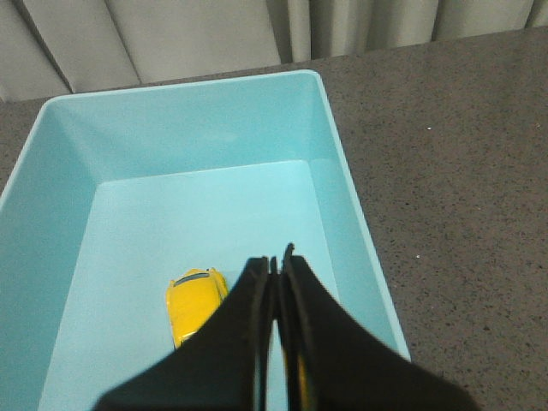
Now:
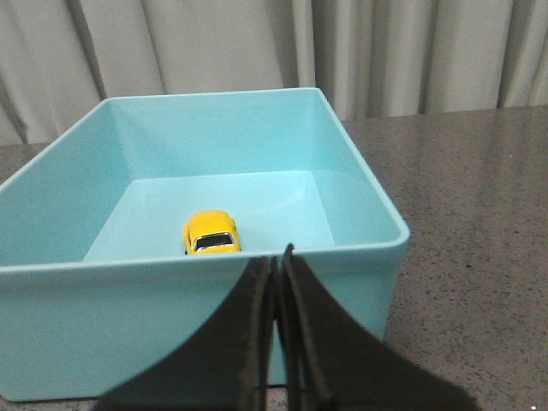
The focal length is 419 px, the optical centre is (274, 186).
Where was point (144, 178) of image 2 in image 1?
[112, 177]
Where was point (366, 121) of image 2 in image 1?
[369, 56]
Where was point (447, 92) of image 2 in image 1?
[468, 11]
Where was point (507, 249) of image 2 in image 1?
[531, 297]
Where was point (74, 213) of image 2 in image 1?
[34, 288]
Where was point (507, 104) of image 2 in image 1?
[536, 24]
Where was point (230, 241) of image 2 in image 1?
hidden
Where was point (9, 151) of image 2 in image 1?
out of view
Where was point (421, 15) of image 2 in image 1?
out of view
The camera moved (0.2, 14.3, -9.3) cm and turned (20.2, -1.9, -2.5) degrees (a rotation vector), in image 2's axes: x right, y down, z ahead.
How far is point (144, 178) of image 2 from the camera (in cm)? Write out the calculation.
Match in image 1: (112, 177)
Lens distortion: small
Corrected for the turn = (112, 177) rotated by (-20.2, 1.9, 2.5) degrees = (117, 322)
Parallax in y = 322 - 178 = 144 px
Pixels from centre = 322 - 186 = 136 px
Depth = (focal length · move down - pixels from centre · move ahead) / parallax = (419 · 14.3 - 136 · (-9.3)) / 144 = (5991.7 - (-1264.8)) / 144 = 7256.5 / 144 = 50.4 cm
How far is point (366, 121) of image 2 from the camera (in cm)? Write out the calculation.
Match in image 1: (369, 56)
Lens distortion: small
Corrected for the turn = (369, 56) rotated by (-20.2, 1.9, 2.5) degrees = (382, 212)
Parallax in y = 212 - 121 = 91 px
Pixels from centre = 212 - 186 = 26 px
Depth = (focal length · move down - pixels from centre · move ahead) / parallax = (419 · 14.3 - 26 · (-9.3)) / 91 = (5991.7 - (-241.8)) / 91 = 6233.5 / 91 = 68.5 cm
